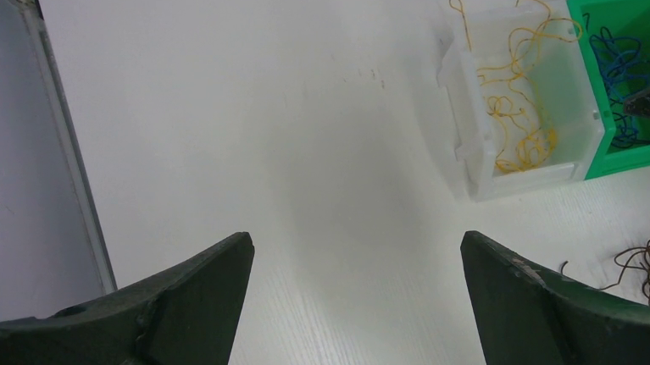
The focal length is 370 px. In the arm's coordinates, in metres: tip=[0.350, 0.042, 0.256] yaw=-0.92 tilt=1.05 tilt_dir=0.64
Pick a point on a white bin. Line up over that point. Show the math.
White bin: pixel (558, 74)
Where the gripper would land: (352, 246)
Gap right in the picture ≈ 0.213 m
Gap up in the picture ≈ 0.174 m
Picture right, in the arm's axes = (cos(yaw), sin(yaw)) = (cos(-0.92), sin(-0.92)) = (0.606, -0.796)
Picture up, in the arm's axes = (-sin(yaw), cos(yaw)) = (0.796, 0.606)
Move = gap right × picture right + gap up × picture up = 0.213 × (0.606, -0.796) + 0.174 × (0.796, 0.606) = (0.268, -0.064) m
New position = tip + move = (0.350, 0.042) + (0.268, -0.064) = (0.618, -0.022) m
Distance to move = √(0.268² + (-0.064)²) = 0.276 m
Lined up to begin with (within 0.02 m)? 0.276 ≥ 0.02, so no
